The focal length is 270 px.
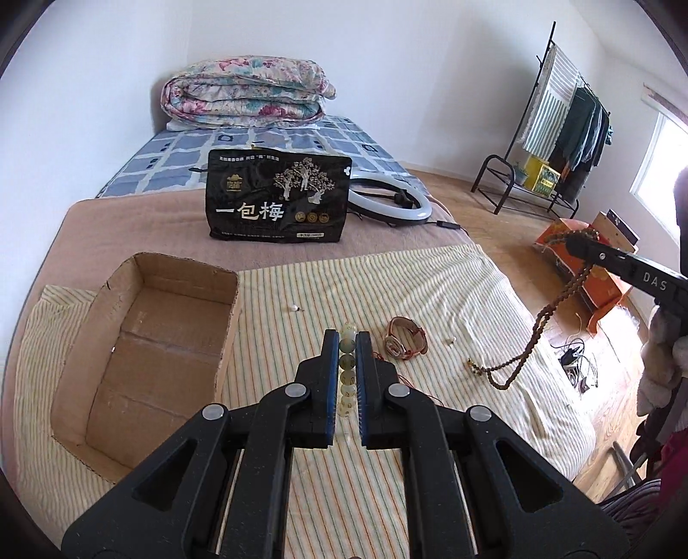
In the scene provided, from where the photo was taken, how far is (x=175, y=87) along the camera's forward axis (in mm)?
690

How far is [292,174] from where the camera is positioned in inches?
15.63

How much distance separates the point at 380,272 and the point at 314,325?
156 millimetres

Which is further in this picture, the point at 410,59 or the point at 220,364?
the point at 410,59

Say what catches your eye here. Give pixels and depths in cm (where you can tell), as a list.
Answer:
- striped bed (452, 293): 44.5 cm
- pale round-bead bracelet (346, 374)

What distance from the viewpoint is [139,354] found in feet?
0.768

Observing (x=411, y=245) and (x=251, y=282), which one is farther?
(x=411, y=245)

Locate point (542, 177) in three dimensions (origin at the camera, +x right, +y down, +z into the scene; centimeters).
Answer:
(164.1, -78.2, 166.1)

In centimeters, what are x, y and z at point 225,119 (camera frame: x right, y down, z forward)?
(-50.1, -63.4, 89.9)

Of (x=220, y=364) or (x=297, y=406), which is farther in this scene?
(x=220, y=364)

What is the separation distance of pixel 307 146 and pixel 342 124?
530 mm

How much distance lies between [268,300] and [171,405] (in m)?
0.193

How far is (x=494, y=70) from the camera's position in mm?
1354

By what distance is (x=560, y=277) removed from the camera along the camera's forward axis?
4.335 ft

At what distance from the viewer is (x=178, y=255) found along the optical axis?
1.219 ft

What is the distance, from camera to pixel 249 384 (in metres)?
0.261

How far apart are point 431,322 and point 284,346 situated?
0.219 meters

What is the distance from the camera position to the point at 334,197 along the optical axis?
430 mm
